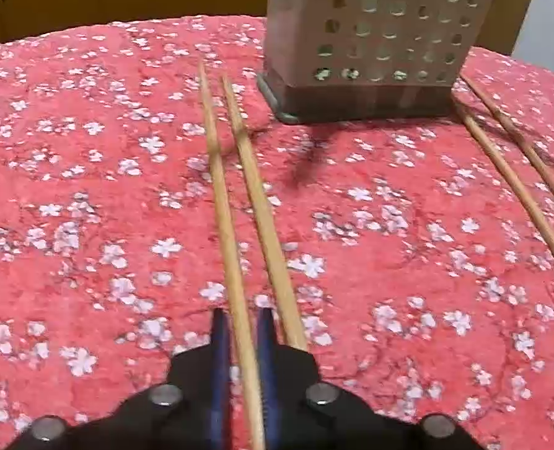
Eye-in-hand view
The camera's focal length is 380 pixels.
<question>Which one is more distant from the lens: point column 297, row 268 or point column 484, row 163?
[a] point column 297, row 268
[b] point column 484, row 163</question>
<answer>b</answer>
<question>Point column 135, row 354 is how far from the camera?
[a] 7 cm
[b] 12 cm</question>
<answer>b</answer>
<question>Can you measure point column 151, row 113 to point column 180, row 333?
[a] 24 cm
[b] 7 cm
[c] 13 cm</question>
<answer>c</answer>
